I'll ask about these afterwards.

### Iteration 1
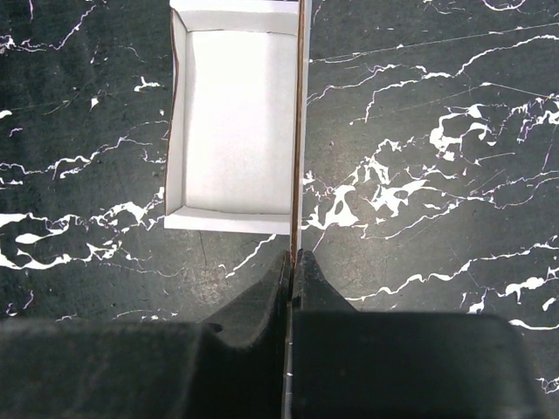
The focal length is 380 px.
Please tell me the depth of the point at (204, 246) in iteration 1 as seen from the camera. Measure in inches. approximately 10.1 inches

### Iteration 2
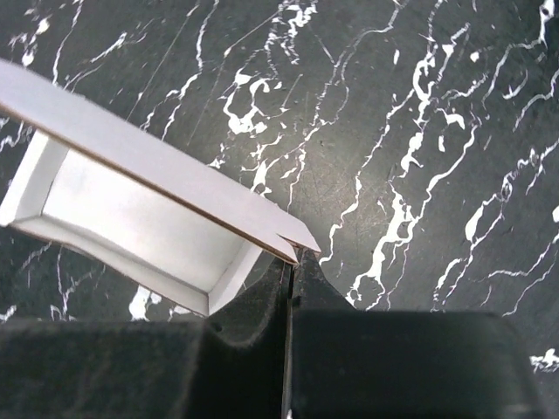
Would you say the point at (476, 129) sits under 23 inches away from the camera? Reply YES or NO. YES

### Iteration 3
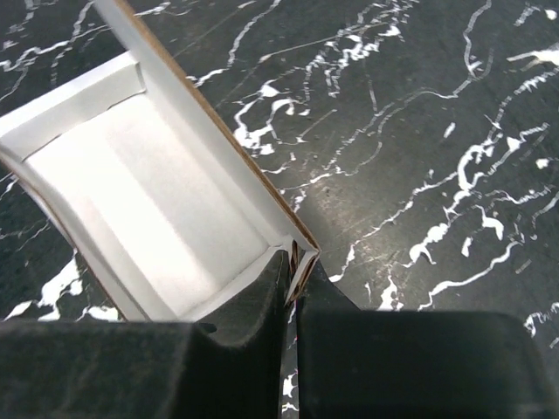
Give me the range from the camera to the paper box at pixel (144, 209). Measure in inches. approximately 8.4 inches
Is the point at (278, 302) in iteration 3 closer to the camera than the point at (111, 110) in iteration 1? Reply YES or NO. YES

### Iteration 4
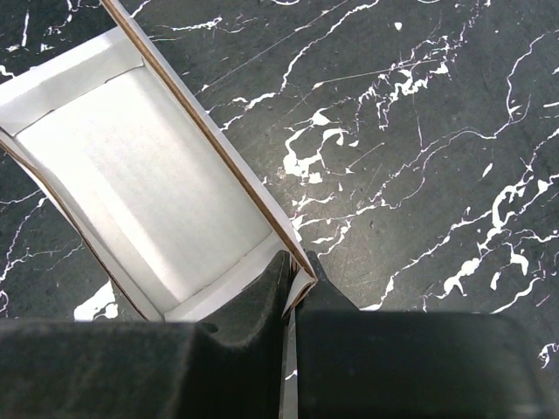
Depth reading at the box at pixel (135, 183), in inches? approximately 8.2 inches
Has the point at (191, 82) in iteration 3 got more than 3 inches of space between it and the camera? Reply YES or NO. YES
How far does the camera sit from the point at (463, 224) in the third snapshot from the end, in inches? approximately 10.5 inches
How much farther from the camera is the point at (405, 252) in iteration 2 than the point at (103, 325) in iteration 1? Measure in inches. 9.1 inches
